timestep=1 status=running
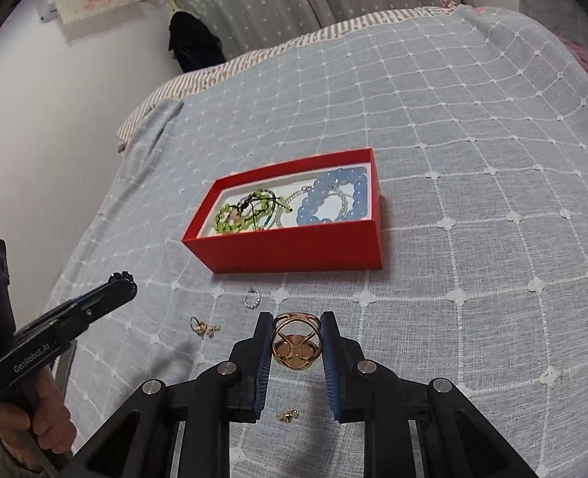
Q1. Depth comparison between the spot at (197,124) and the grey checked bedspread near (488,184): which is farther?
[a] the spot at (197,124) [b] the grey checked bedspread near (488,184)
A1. a

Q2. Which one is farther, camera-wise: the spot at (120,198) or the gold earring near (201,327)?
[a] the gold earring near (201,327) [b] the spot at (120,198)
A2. b

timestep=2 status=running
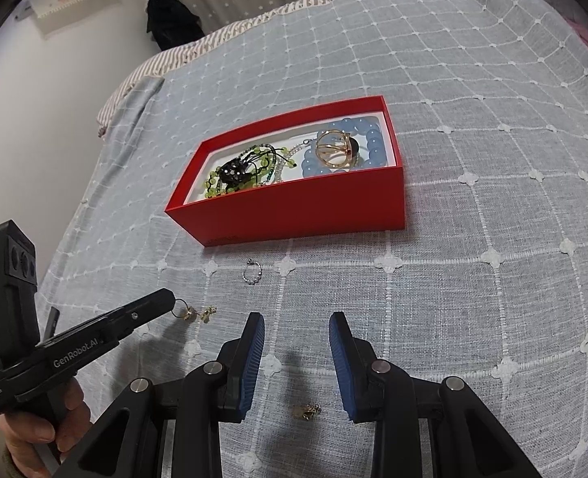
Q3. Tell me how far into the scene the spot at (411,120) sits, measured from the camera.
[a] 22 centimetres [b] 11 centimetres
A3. a

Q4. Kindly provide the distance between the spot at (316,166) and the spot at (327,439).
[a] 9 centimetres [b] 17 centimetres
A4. b

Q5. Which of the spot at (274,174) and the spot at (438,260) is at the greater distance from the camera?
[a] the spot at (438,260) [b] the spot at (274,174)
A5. b

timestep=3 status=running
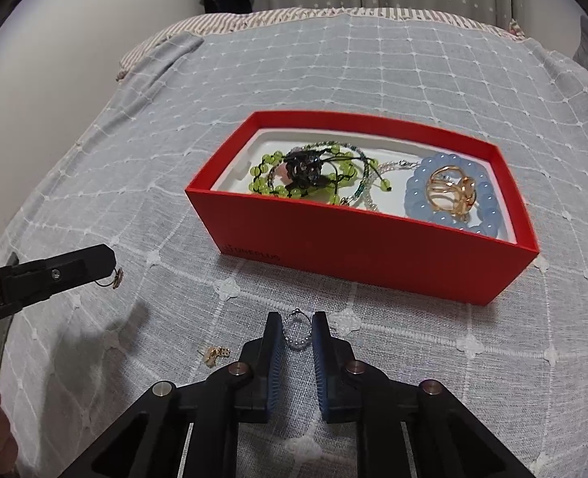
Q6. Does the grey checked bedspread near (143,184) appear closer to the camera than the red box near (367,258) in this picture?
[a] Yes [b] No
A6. b

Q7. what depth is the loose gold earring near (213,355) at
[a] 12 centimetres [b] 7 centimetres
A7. a

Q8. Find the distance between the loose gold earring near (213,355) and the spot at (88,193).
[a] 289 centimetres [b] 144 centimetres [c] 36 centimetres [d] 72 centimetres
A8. c

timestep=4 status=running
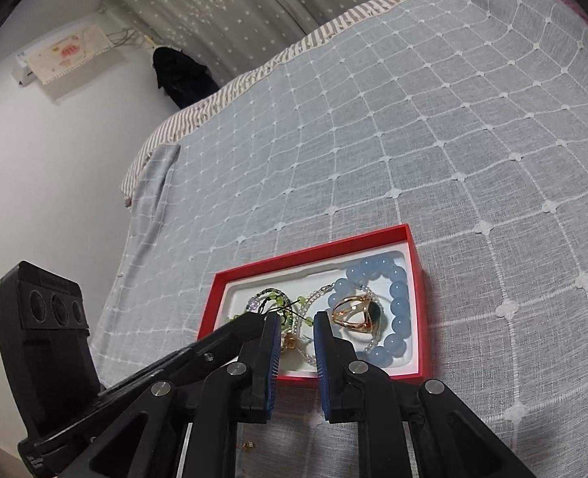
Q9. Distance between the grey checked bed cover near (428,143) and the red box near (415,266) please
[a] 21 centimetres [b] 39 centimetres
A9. a

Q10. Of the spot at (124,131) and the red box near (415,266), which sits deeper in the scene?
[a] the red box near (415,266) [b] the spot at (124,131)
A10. b

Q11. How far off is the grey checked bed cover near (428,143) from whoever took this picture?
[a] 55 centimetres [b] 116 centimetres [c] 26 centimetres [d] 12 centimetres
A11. c

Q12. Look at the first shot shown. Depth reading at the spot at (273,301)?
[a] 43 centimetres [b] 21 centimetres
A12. b

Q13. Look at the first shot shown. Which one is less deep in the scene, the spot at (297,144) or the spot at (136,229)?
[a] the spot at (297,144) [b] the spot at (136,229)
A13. a

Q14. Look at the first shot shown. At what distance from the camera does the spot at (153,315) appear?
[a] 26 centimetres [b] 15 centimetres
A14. a

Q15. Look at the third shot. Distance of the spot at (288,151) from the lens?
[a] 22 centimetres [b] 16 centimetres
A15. b

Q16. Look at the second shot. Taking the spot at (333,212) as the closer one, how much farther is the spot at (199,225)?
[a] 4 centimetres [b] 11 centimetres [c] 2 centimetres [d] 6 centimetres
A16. a

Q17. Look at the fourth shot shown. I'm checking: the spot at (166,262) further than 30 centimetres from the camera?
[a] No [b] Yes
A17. b

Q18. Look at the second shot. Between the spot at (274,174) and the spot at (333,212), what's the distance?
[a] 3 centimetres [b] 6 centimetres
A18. b

